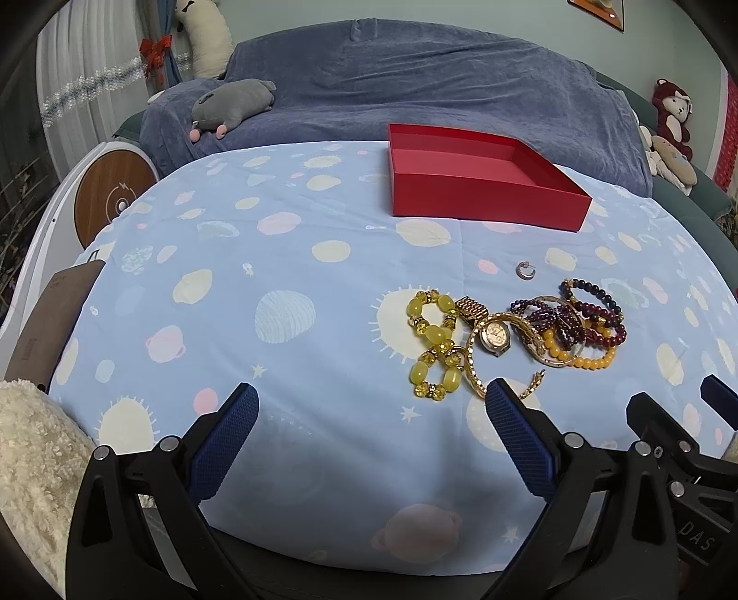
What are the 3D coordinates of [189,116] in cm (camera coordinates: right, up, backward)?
(-74.2, 75.8, -80.9)

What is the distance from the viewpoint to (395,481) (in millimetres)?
120

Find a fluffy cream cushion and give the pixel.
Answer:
(32,443)

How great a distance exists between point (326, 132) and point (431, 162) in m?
0.598

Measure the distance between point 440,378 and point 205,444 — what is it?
13.0 centimetres

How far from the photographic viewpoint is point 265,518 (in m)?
0.103

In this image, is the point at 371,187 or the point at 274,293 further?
the point at 371,187

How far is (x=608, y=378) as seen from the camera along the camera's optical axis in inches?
5.78

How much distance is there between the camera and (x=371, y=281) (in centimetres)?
21.7

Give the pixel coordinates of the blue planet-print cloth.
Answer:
[286,259]

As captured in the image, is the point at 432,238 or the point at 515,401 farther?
the point at 432,238

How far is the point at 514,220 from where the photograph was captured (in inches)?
10.82

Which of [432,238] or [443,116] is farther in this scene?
[443,116]

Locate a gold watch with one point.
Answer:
(495, 335)

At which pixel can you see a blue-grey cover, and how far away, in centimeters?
(415, 83), 96.8 centimeters

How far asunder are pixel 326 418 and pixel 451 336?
0.092 meters

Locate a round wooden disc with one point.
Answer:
(113, 199)

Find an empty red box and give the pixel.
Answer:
(480, 178)

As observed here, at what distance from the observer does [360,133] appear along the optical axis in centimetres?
81.4

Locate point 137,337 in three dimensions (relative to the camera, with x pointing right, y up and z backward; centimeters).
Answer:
(-19.4, -3.1, -17.7)

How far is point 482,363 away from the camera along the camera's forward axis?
166mm

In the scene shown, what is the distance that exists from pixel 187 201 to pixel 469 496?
0.473m

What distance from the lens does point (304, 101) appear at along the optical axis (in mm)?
1083
